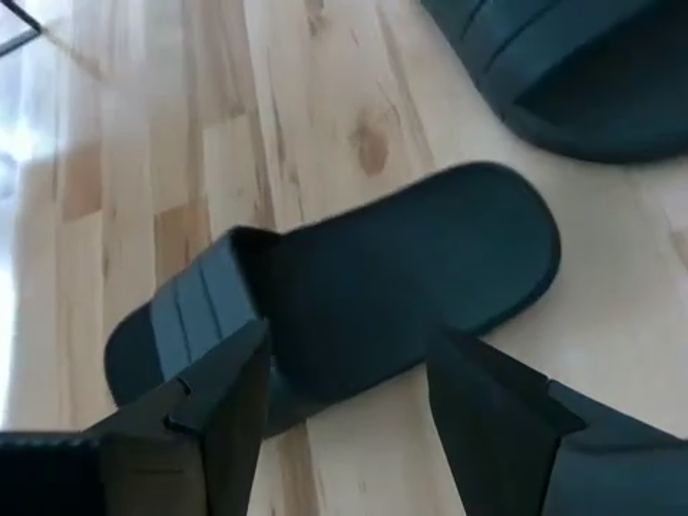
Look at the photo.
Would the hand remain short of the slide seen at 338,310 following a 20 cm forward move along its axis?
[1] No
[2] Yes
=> 1
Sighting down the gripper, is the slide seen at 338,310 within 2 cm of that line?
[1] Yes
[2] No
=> 2
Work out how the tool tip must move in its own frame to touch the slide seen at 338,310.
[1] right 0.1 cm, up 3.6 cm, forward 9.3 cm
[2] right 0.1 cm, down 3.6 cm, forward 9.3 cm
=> 2
